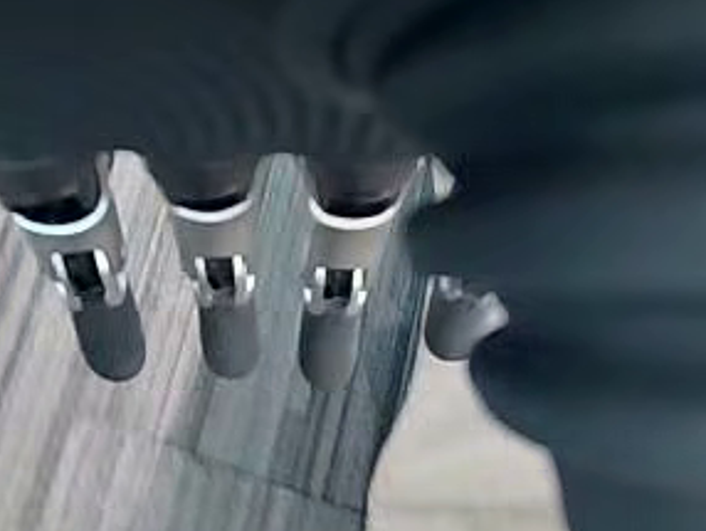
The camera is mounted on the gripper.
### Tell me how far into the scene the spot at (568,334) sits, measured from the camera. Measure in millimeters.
65

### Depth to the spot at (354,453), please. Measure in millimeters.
686

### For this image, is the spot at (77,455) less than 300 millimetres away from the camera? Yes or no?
no

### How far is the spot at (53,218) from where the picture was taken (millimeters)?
131

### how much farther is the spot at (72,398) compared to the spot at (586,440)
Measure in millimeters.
509

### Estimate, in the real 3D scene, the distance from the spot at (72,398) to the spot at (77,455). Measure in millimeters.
47

